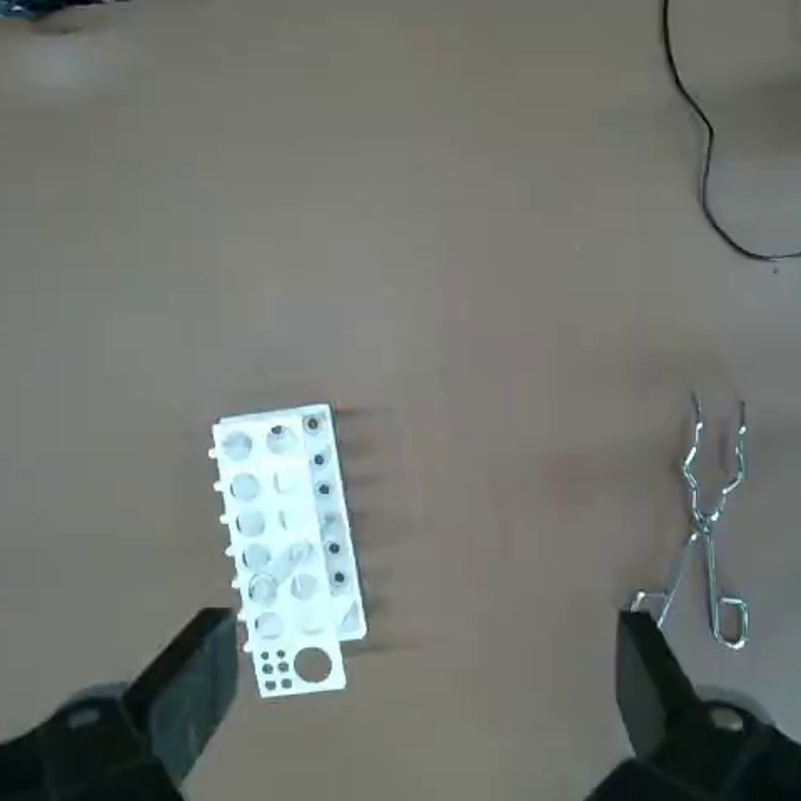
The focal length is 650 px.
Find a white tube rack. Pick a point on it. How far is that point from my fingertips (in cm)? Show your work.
Where the fingertips would meet: pixel (430, 619), depth ≈ 15.6 cm
White tube rack: pixel (284, 541), depth ≈ 50.4 cm
Ahead = object depth − fingertip depth = 50.4 − 15.6 = 34.8 cm
Right of the fingertips ≈ -13.2 cm
Down from the fingertips ≈ 5.2 cm
Distance = √(ahead² + right² + down²) = √(34.8² + (-13.2)² + 5.2²) = 37.6 cm
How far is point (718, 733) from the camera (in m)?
0.092
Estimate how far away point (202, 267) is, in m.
0.582
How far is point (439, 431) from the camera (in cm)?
58.9
